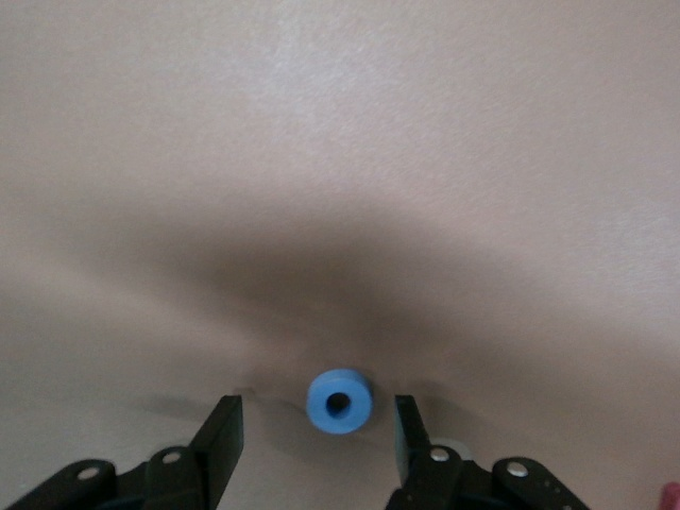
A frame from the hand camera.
**what depth is the point at (428, 458) at**
11.2 cm

**What's the length of the vector from the point at (504, 203) to the point at (53, 408)?**
19.1 cm

**I'd like the distance from the camera to the point at (375, 244).**
15.4 cm

